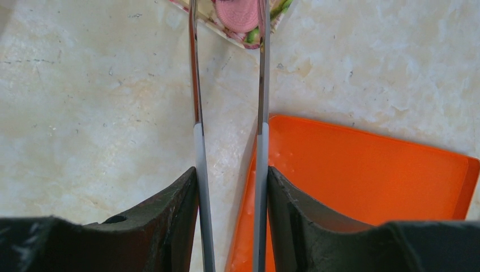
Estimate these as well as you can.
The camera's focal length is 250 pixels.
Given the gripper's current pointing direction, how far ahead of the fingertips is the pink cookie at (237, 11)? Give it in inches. 5.7
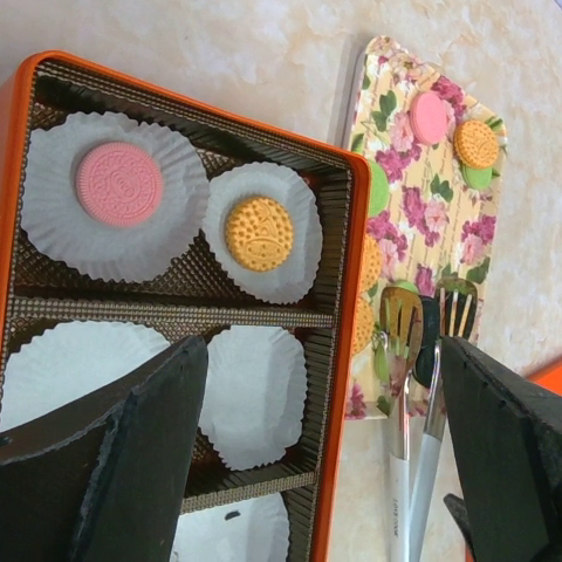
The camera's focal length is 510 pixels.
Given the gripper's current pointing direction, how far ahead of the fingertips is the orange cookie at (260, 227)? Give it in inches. 6.0
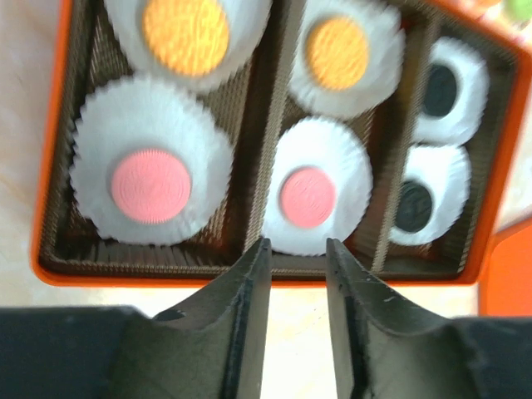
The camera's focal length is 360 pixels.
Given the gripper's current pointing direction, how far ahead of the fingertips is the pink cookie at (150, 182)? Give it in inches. 2.5
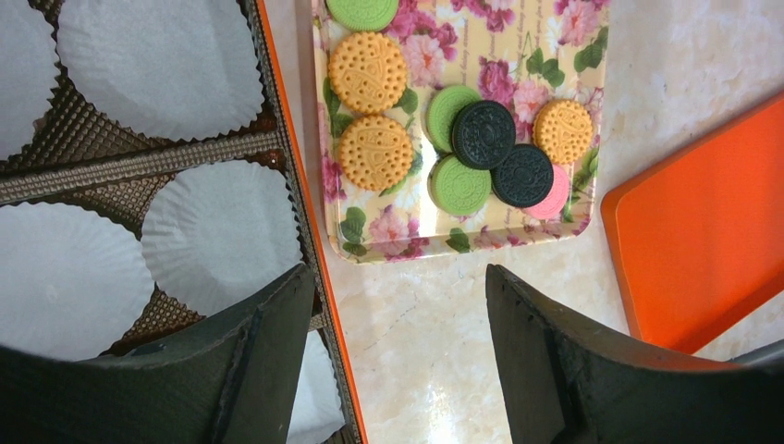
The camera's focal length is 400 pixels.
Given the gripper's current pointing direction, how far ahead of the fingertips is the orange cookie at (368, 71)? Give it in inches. 5.7
